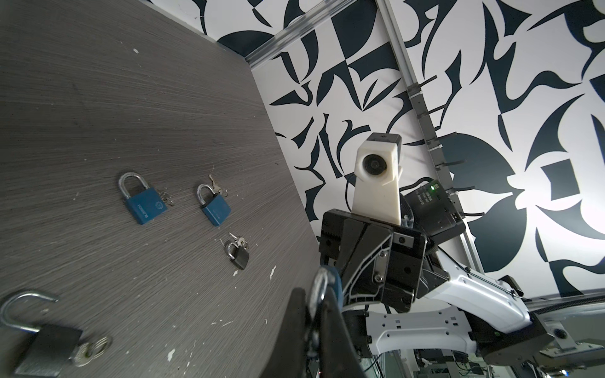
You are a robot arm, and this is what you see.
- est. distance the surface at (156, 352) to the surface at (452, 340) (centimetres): 46.9
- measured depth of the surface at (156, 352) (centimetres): 24.5
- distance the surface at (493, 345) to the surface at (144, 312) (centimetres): 52.6
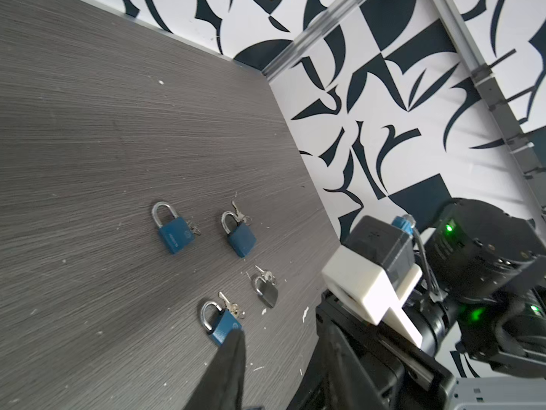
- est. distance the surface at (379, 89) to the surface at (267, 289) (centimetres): 56.0
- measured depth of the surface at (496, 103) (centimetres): 52.0
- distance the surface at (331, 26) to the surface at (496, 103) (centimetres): 44.3
